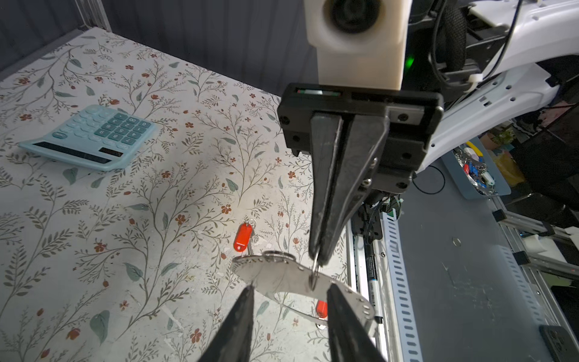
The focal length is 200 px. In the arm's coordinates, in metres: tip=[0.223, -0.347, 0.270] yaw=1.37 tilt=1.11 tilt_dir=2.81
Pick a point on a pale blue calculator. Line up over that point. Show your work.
Pale blue calculator: at (90, 138)
Going straight down, the gripper lands at: (243, 327)
Offset right in the image ≈ -0.289 m
Offset up in the image ≈ 0.248 m
Image right, in the arm's axes = (cos(yaw), sin(yaw)) = (cos(1.37), sin(1.37)) = (0.199, 0.980)
Image up, in the arm's axes = (-sin(yaw), cos(yaw)) = (-0.980, 0.199)
Move = offset right × image right + offset up × image up = -0.289 × (0.199, 0.980) + 0.248 × (-0.980, 0.199) = (-0.301, -0.234) m
Goal = tip + move = (0.223, -0.347) + (-0.301, -0.234) = (-0.078, -0.581) m
Distance to move = √((-0.301)² + (-0.234)²) = 0.381 m
Lined up already (within 0.02 m)? 0.381 ≥ 0.02, so no
